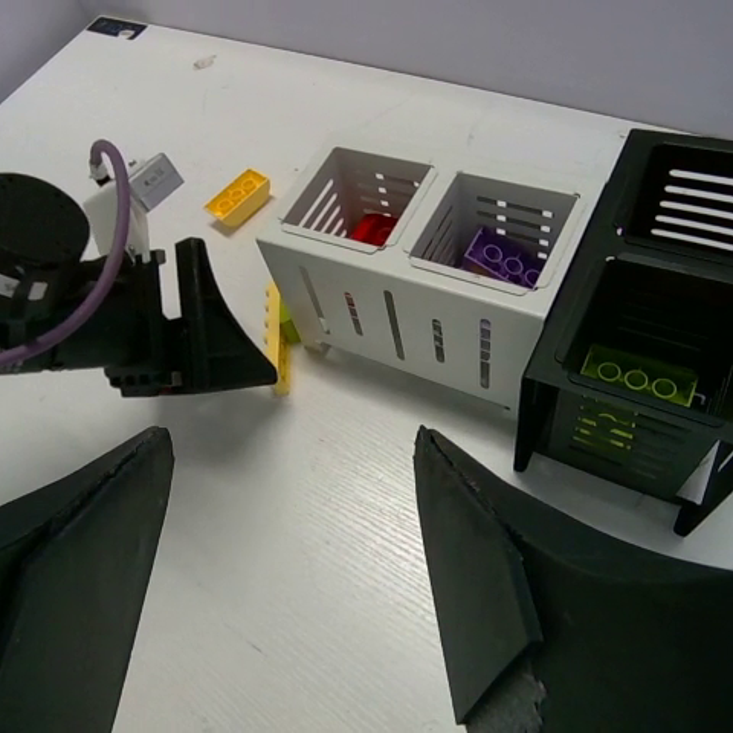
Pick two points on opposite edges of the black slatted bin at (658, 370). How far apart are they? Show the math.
Real size ≈ 20.7 cm
Opposite edges: (628, 485), (715, 140)
Apparent size = √((715 − 628)² + (485 − 140)²) = 356 px
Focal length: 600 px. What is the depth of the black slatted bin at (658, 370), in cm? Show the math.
Distance = focal length × real size ÷ apparent size = 600 × 20.7 ÷ 356 = 34.9 cm
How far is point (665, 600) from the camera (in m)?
0.045
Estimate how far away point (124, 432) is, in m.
0.497
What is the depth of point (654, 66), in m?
0.490
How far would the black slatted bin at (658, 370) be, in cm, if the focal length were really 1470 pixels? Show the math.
Distance = focal length × real size ÷ apparent size = 1470 × 20.7 ÷ 356 = 85.5 cm
